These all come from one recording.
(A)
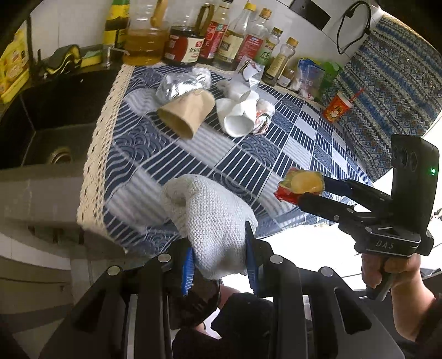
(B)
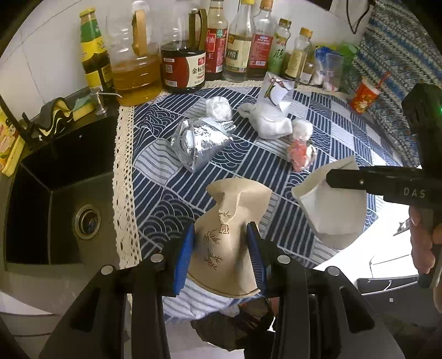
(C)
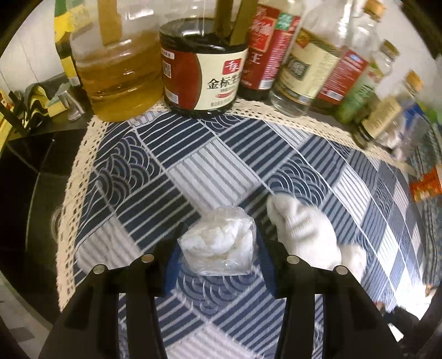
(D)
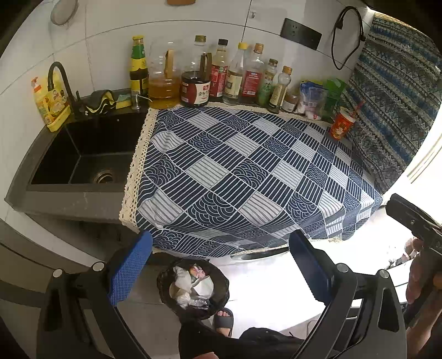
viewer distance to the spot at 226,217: 33.7 centimetres
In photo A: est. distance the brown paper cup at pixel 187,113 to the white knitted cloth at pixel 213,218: 17.8 centimetres
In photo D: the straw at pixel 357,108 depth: 52.8 centimetres
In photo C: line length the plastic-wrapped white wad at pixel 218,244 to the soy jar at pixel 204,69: 15.3 centimetres
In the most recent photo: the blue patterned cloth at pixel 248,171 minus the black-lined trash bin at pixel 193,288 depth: -14.7 centimetres
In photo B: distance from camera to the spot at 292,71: 37.4 centimetres
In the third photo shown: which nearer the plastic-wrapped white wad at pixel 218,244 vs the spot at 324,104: the plastic-wrapped white wad at pixel 218,244
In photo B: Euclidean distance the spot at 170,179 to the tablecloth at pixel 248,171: 11.7 centimetres
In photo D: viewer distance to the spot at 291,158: 46.9 centimetres
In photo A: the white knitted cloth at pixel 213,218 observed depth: 9.7 centimetres
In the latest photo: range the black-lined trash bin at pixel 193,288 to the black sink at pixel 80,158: 74.8 centimetres
